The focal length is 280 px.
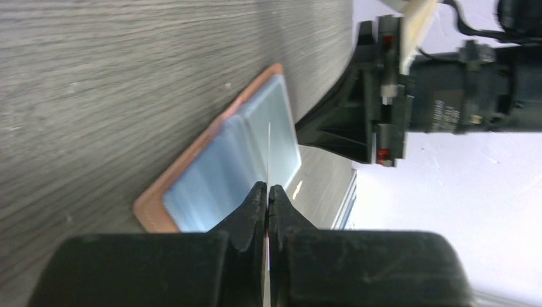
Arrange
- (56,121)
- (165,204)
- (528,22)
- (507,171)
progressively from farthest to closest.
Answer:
(507,171), (528,22), (165,204), (56,121)

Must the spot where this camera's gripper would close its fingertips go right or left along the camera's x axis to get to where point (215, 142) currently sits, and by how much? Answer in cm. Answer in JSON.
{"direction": "left", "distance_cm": 3.0}

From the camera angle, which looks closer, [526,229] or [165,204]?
[165,204]

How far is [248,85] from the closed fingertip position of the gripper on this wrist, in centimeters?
8.5

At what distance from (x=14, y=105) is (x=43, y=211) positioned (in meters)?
0.036

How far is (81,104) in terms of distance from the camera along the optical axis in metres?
0.101

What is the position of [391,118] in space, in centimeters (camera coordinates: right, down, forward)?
(8.6, -2.7, 19.7)

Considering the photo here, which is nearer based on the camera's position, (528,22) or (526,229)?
(528,22)

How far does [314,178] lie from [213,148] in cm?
22.2

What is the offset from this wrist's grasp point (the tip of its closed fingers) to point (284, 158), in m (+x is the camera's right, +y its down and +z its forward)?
(0.014, -0.015, 0.088)

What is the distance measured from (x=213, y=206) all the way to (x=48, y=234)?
8.2cm

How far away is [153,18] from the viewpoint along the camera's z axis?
0.123m

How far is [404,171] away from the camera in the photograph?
22.46 inches

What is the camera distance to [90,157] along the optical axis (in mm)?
105

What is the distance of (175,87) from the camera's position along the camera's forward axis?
0.457 ft

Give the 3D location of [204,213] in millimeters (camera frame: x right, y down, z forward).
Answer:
(-38, 33, 158)

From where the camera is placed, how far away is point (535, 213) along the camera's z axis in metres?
0.494

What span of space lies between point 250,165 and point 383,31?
0.127 metres

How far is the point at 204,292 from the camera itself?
31mm

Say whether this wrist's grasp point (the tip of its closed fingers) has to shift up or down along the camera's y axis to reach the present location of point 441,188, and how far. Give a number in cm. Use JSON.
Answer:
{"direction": "down", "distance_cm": 4.9}

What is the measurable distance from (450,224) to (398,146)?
498 millimetres

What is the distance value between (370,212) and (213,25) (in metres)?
0.609

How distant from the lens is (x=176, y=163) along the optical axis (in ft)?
0.467

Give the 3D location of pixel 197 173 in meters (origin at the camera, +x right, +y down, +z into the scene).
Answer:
(-0.040, 0.010, 0.151)

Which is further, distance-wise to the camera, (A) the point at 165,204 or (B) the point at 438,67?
(B) the point at 438,67

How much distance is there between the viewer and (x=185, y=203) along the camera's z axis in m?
0.146

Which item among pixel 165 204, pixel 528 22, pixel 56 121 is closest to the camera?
pixel 56 121
